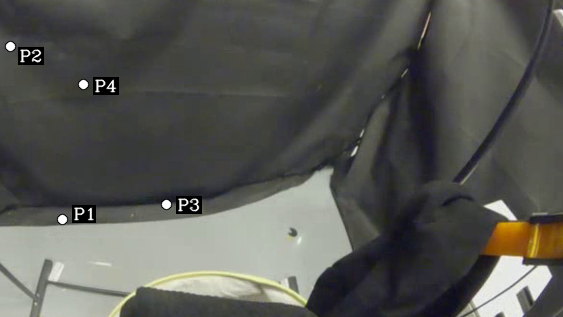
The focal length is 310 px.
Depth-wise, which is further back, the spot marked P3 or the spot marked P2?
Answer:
spot marked P3
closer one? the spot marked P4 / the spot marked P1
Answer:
spot marked P4
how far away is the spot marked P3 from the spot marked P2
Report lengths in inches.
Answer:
33.0
